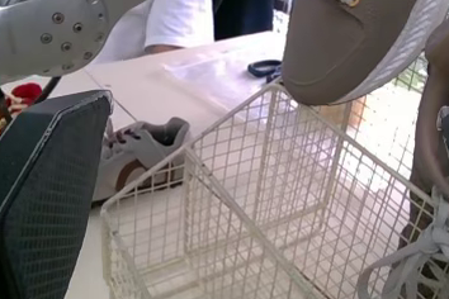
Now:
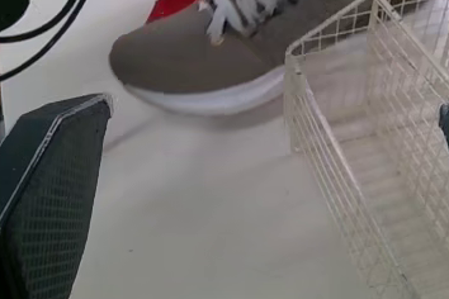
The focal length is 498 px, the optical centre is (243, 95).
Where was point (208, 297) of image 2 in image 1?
out of view
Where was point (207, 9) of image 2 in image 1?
hidden
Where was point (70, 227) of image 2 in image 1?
on the gripper
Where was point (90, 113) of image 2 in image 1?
on the gripper
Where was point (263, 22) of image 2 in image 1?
hidden
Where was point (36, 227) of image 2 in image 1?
on the gripper
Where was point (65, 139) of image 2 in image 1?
on the gripper
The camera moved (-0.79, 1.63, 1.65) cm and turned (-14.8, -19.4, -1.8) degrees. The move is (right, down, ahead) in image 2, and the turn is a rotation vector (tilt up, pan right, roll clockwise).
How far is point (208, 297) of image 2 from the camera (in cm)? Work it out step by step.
Match in image 1: out of view, so can't triangulate
Depth by eye ≈ 32.4 cm
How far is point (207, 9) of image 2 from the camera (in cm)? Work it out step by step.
Match in image 1: hidden, so can't triangulate
Depth by eye ≈ 39.1 cm
